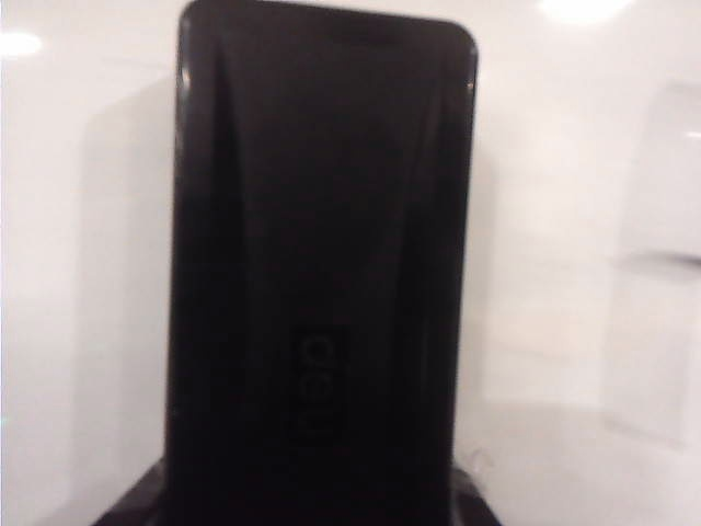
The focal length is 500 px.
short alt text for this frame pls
Dark rounded rectangular object against a glossy white surface
Find the distance between the surface at column 268, row 20 and the surface at column 278, row 242.
Approx. 0.033 m.
If you measured straight from the surface at column 294, row 181 to the point at pixel column 323, row 264 with a ruler, what would you get?
Approx. 0.014 m.
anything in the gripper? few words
Looks like a black, rounded rectangular object
how about the surface at column 468, row 70, is it farther than 0.04 m from the camera
Yes or no?
Yes.
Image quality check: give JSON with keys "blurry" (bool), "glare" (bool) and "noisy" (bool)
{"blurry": true, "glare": true, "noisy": true}
